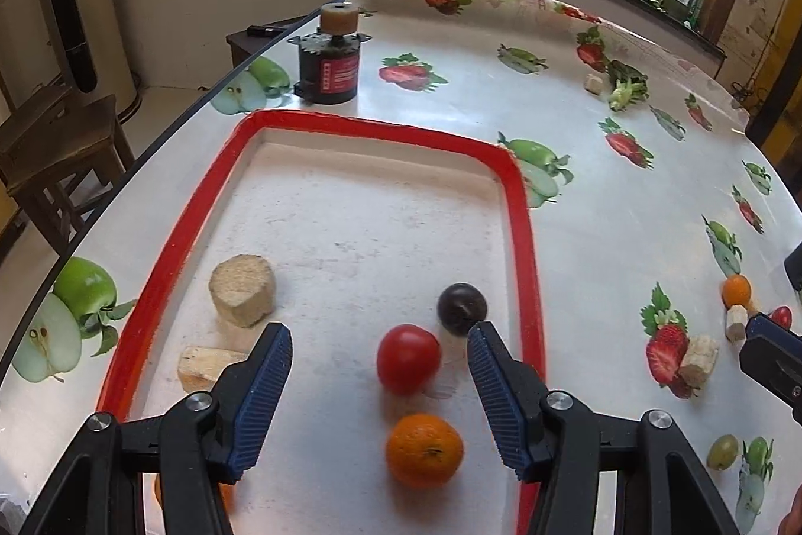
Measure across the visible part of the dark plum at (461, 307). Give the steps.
Real span ≈ 2.7 cm
Opposite edges: (442, 323), (480, 292)
Apparent span = √((480 - 442)² + (323 - 292)²) = 49 px
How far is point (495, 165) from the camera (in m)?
0.266
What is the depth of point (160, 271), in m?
0.174
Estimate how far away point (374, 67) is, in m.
0.383
